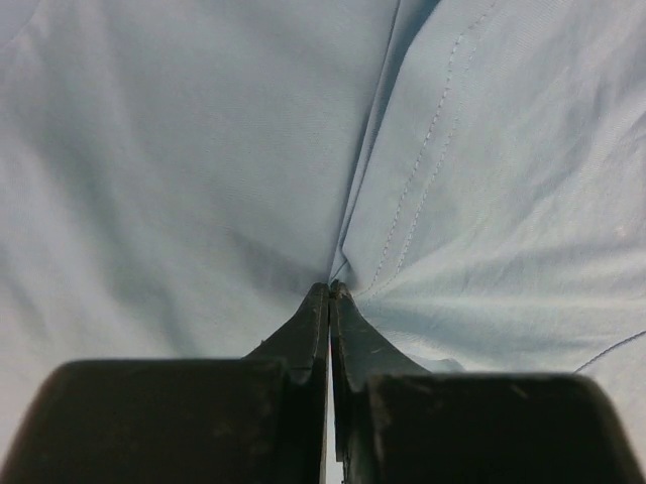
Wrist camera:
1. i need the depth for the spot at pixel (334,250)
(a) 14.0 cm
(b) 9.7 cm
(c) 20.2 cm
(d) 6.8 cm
a
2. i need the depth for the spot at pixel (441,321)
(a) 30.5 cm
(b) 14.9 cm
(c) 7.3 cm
b
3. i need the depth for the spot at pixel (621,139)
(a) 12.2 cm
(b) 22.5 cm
a
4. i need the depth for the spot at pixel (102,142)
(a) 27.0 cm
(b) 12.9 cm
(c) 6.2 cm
b
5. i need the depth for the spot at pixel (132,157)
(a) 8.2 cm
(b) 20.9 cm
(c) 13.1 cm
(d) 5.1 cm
c
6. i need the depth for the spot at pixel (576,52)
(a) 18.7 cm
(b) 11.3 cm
b
